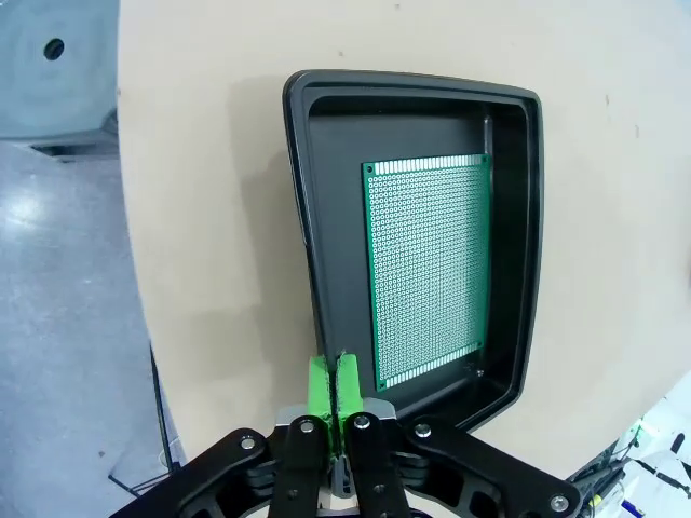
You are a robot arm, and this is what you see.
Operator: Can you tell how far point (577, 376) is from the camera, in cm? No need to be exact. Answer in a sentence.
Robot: Along the camera's viewing axis, point (577, 376) is 30 cm out.
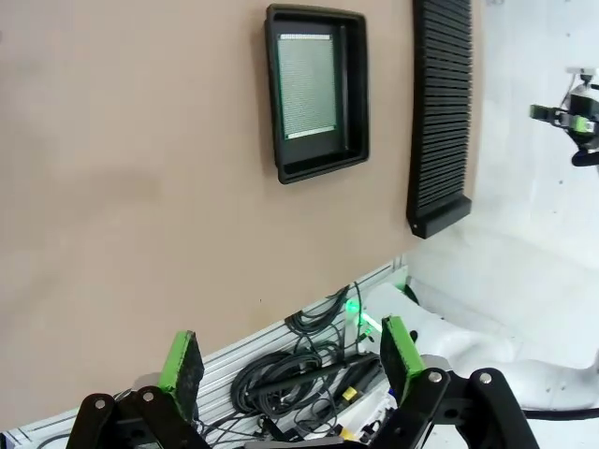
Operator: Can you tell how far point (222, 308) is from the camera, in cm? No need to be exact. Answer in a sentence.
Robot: Along the camera's viewing axis, point (222, 308) is 40 cm out.
